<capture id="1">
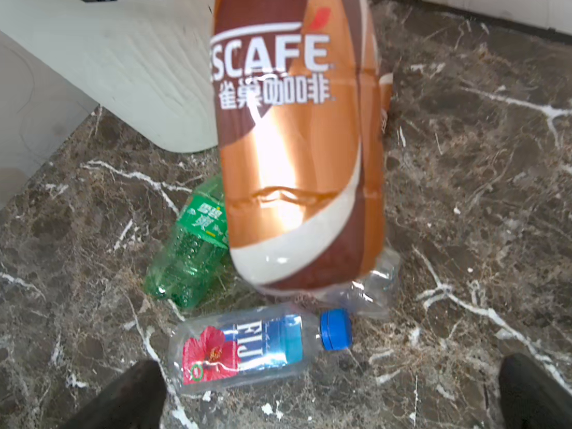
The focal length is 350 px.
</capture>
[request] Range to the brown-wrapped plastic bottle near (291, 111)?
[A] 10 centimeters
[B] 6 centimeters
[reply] A
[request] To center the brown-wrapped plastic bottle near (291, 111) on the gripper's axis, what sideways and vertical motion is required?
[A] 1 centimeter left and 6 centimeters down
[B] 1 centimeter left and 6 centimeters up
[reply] B
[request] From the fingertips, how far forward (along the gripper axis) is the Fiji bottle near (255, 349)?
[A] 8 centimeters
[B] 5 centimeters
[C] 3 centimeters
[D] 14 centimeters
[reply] D
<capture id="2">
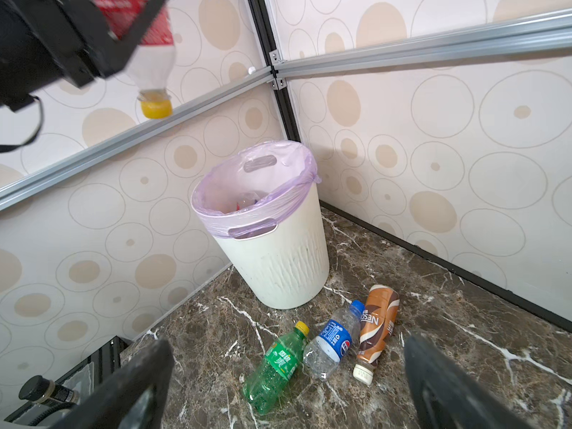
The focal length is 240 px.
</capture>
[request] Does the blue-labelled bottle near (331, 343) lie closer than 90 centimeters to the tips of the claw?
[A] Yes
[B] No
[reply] A
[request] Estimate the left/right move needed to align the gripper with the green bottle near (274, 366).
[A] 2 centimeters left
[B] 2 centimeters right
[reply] A
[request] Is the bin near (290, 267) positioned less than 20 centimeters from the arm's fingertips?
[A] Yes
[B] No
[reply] B
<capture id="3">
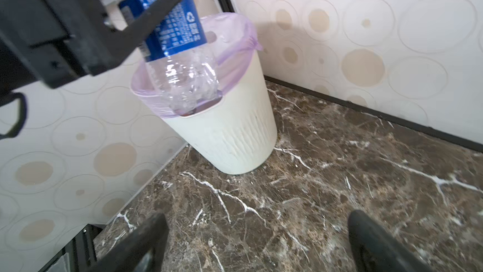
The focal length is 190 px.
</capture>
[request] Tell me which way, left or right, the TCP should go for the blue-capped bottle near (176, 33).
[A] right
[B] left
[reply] B
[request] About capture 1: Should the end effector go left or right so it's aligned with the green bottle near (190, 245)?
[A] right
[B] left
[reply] B
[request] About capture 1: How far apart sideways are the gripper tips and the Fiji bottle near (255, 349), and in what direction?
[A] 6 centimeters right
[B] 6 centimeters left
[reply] B
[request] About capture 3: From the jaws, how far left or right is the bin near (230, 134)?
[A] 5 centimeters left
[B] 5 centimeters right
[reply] A
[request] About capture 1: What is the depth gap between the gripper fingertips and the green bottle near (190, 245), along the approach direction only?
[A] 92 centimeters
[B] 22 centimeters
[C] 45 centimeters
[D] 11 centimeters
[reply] B
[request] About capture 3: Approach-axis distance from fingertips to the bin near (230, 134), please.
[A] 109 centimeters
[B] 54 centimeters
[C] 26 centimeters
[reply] C
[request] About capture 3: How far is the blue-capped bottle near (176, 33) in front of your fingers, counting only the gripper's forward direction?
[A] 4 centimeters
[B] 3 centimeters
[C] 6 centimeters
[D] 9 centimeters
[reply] D
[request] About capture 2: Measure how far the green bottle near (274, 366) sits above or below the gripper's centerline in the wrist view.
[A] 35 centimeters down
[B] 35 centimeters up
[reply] A
